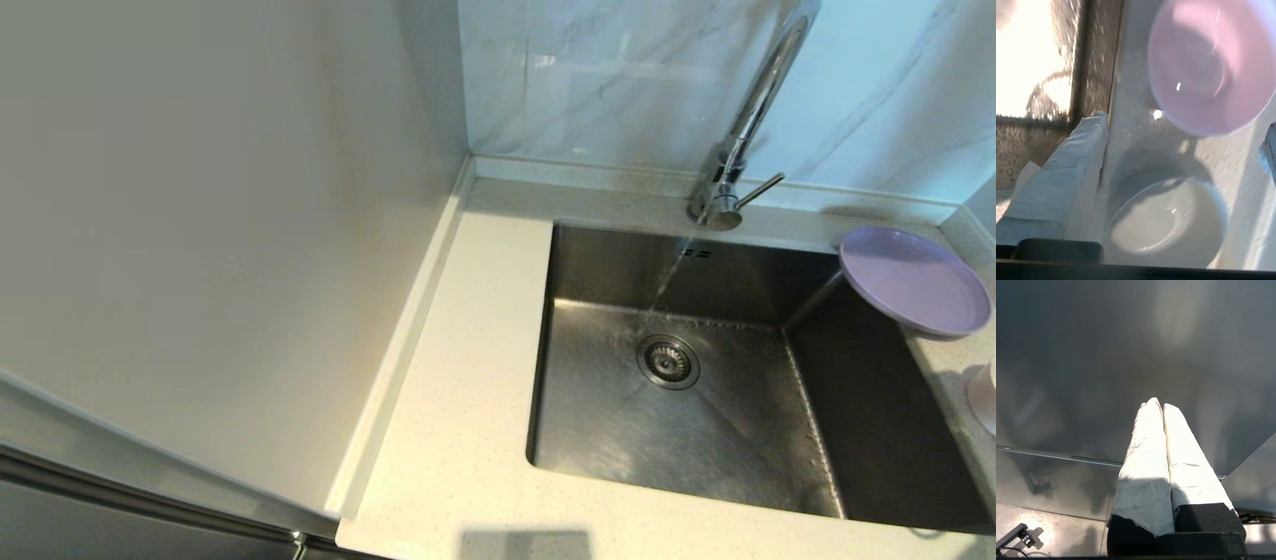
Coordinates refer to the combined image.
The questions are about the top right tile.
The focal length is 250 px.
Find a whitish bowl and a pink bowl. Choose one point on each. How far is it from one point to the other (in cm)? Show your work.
Whitish bowl: at (1166, 217), depth: about 26.8 cm
Pink bowl: at (1215, 66), depth: about 25.2 cm
Offset across the image: about 16.6 cm
Depth offset = 26.8 - 25.2 = 1.6 cm
Total distance = sqrt(offset across the image^2 + depth offset^2) = sqrt(16.6^2 + 1.6^2) = 16.7 cm
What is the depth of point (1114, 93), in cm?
23.2
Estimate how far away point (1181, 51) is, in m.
0.240
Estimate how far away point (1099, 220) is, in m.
0.249
